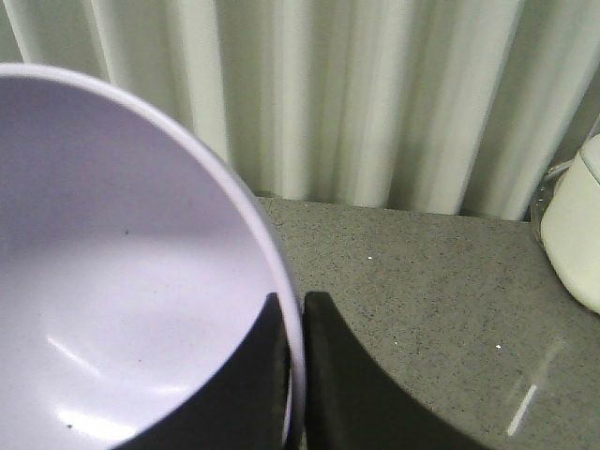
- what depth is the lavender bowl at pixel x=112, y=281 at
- About 16.5 centimeters from the camera.
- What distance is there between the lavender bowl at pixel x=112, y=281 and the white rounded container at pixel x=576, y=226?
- 59.3 centimeters or so.
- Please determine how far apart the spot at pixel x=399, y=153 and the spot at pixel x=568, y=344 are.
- Around 34.6 centimeters.
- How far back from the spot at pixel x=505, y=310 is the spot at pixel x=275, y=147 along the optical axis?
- About 13.6 centimeters.
